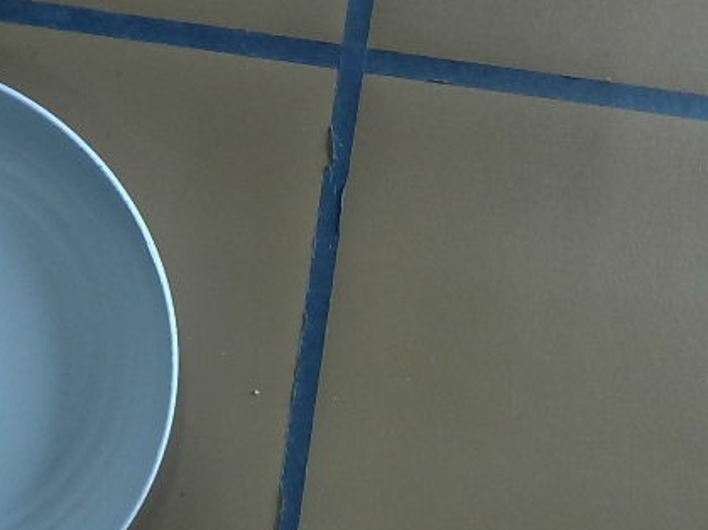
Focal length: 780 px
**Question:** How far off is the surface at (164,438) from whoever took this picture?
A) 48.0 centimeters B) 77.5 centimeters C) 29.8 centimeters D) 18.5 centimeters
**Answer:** C)

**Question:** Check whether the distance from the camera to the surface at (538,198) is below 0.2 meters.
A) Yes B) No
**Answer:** B)

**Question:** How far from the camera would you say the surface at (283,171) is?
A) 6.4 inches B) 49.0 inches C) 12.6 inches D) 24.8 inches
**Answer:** C)

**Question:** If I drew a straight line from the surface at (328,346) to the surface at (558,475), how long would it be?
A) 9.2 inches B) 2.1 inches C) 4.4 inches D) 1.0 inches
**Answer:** C)

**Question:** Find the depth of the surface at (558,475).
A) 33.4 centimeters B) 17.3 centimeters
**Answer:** A)

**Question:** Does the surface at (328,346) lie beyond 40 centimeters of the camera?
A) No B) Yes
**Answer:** A)

